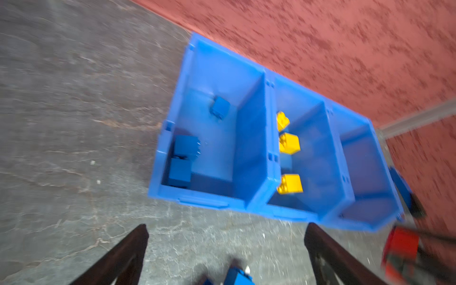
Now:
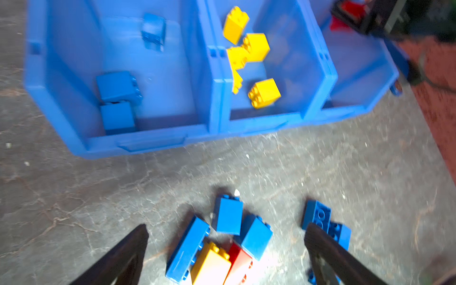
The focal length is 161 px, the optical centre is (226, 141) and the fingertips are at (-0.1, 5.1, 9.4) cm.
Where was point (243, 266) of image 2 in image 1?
out of view
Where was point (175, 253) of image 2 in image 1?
out of view
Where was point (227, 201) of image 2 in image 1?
[242, 278]
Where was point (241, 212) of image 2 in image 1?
out of view
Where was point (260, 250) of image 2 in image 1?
out of view
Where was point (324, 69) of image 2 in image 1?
[345, 191]
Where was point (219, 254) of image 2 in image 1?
out of view
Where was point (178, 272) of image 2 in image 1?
out of view
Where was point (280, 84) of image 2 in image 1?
[303, 181]
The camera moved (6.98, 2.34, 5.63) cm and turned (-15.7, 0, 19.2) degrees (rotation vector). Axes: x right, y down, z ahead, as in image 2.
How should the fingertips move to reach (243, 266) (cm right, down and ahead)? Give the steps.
Same point in image 1: out of view, so can't triangulate
Depth: about 20.2 cm
Right of the camera: about 2.1 cm
Down from the camera: about 14.8 cm
Offset = (right, down, depth) - fingertips = (2.1, 14.8, 20.2) - (-0.1, 5.1, 9.4) = (2.2, 9.7, 10.8) cm
Between the fingers? no
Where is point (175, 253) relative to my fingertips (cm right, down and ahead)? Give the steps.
Same point in image 1: out of view, so can't triangulate
Depth: about 19.3 cm
Right of the camera: about -6.2 cm
Down from the camera: about 12.6 cm
Offset = (right, down, depth) - fingertips = (-6.2, 12.6, 19.3) - (-0.1, 5.1, 9.4) = (-6.1, 7.5, 9.9) cm
Between the fingers? no
